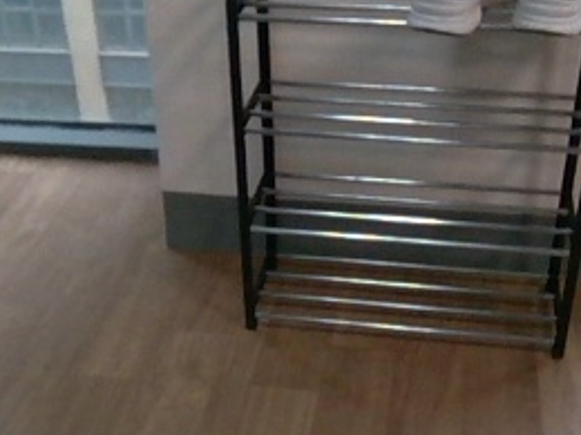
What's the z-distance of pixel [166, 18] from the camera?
about 124.7 cm
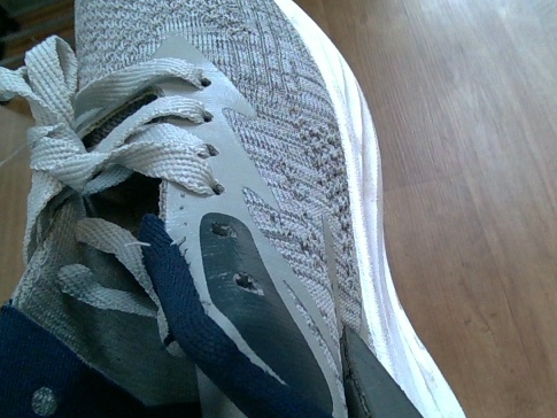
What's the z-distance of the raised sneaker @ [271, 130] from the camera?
about 12.0 cm
